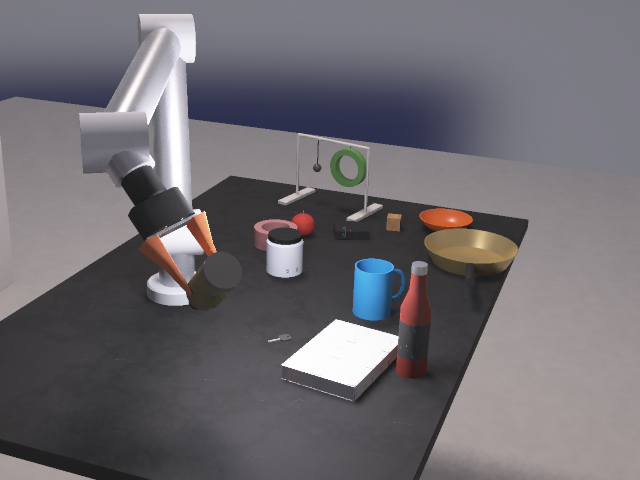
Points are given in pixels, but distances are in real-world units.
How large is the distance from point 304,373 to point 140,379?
0.314m

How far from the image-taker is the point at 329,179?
19.534 ft

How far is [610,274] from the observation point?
182.14 inches

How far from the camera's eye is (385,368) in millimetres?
1784

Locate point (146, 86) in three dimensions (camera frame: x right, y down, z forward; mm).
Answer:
(-326, -289, 1686)

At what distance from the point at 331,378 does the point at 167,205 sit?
0.450m

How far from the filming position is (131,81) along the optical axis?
1.684 m

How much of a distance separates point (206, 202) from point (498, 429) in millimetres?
1400

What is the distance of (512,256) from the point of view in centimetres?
228.5

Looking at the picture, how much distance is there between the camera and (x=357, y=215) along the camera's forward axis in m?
2.576

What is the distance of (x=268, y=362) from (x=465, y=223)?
946mm

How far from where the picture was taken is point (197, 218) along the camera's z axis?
5.123 feet

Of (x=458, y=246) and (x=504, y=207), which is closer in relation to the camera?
(x=458, y=246)

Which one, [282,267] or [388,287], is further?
[282,267]

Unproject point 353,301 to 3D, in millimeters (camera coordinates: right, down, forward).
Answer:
(75, 138, 2006)

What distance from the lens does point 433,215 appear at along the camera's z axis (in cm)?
257.4

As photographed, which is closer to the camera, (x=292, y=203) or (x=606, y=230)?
(x=292, y=203)
